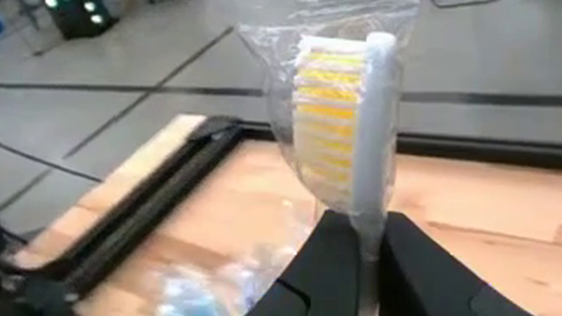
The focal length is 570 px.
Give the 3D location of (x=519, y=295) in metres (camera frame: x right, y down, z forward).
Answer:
(0.188, 0.108, 0.439)

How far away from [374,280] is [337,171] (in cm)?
1.9

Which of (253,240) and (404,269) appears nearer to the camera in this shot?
(404,269)

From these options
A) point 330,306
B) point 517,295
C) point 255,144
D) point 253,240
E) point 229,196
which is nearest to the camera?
point 330,306

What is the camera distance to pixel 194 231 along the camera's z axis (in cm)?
66.0

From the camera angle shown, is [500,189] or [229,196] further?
[229,196]

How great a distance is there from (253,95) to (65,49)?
2.683m

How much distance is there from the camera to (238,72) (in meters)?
3.360

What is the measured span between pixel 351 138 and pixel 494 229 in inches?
17.74

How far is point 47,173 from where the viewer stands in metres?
3.098

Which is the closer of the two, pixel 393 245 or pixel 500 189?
pixel 393 245

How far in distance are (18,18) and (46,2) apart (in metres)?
1.240

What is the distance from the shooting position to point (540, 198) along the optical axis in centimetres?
51.2

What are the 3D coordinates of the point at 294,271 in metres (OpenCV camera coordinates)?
(0.002, 0.016, 0.079)

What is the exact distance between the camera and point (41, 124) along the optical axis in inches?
146.15

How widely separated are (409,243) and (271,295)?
0.027 metres

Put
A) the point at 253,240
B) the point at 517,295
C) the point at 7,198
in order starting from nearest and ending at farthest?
1. the point at 517,295
2. the point at 253,240
3. the point at 7,198

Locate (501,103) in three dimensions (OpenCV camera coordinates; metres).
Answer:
(0.887, -0.217, 2.219)

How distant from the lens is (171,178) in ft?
2.479

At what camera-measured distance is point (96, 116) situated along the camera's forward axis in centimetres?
351.8

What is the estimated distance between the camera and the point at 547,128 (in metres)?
1.998

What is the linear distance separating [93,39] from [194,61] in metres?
1.684

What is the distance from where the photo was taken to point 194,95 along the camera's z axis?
3.304 metres
